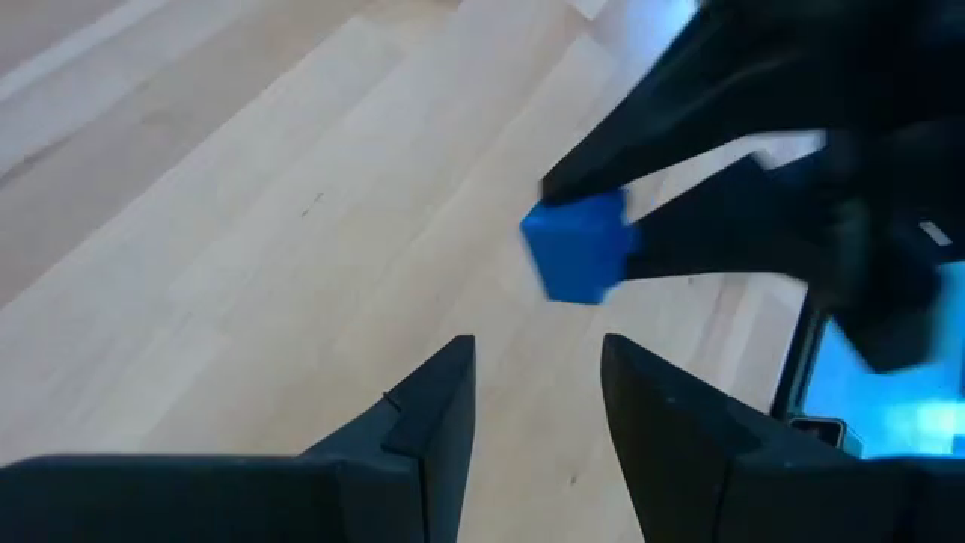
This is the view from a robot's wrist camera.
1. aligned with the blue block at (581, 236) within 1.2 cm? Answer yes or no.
No.
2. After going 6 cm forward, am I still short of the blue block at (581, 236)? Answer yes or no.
No.
